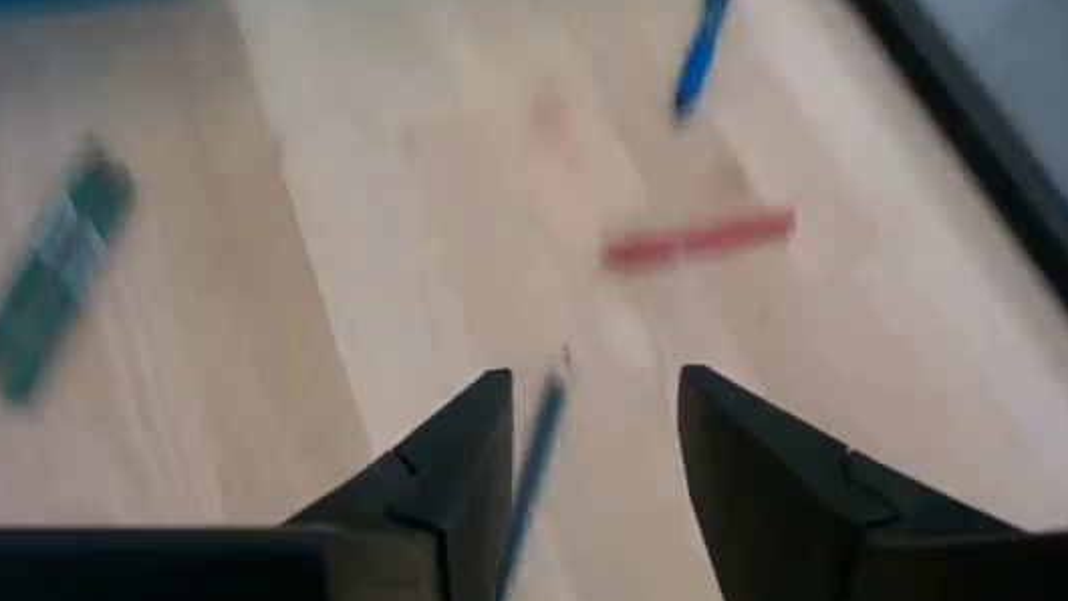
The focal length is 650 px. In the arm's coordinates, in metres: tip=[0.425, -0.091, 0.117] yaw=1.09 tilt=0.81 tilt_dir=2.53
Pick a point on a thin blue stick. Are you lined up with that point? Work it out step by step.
Thin blue stick: at (535, 462)
Going straight down, the gripper lands at: (511, 491)
Error right in the image ≈ 0.008 m
Error up in the image ≈ 0.010 m
Image right, in the arm's axes = (cos(yaw), sin(yaw)) = (cos(1.09), sin(1.09)) = (0.462, 0.887)
Image up, in the arm's axes = (-sin(yaw), cos(yaw)) = (-0.887, 0.462)
Move = error right × image right + error up × image up = 0.008 × (0.462, 0.887) + 0.010 × (-0.887, 0.462) = (-0.005, 0.012) m
New position = tip + move = (0.425, -0.091) + (-0.005, 0.012) = (0.420, -0.079) m
Distance to move = √((-0.005)² + 0.012²) = 0.013 m
Lined up (within 0.02 m)? 0.013 < 0.02, so yes
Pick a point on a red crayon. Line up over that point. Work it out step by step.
Red crayon: at (700, 241)
Going straight down, the gripper lands at: (511, 491)
Error right in the image ≈ 0.077 m
Error up in the image ≈ 0.102 m
Image right, in the arm's axes = (cos(yaw), sin(yaw)) = (cos(1.09), sin(1.09)) = (0.462, 0.887)
Image up, in the arm's axes = (-sin(yaw), cos(yaw)) = (-0.887, 0.462)
Move = error right × image right + error up × image up = 0.077 × (0.462, 0.887) + 0.102 × (-0.887, 0.462) = (-0.055, 0.115) m
New position = tip + move = (0.425, -0.091) + (-0.055, 0.115) = (0.370, 0.024) m
Distance to move = √((-0.055)² + 0.115²) = 0.127 m
Lined up before the move (within 0.02 m)? 0.127 ≥ 0.02, so no
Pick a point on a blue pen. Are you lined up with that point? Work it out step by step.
Blue pen: at (710, 17)
Going straight down, the gripper lands at: (511, 491)
Error right in the image ≈ 0.093 m
Error up in the image ≈ 0.226 m
Image right, in the arm's axes = (cos(yaw), sin(yaw)) = (cos(1.09), sin(1.09)) = (0.462, 0.887)
Image up, in the arm's axes = (-sin(yaw), cos(yaw)) = (-0.887, 0.462)
Move = error right × image right + error up × image up = 0.093 × (0.462, 0.887) + 0.226 × (-0.887, 0.462) = (-0.157, 0.187) m
New position = tip + move = (0.425, -0.091) + (-0.157, 0.187) = (0.268, 0.096) m
Distance to move = √((-0.157)² + 0.187²) = 0.244 m
Lined up (within 0.02 m)? 0.244 ≥ 0.02, so no
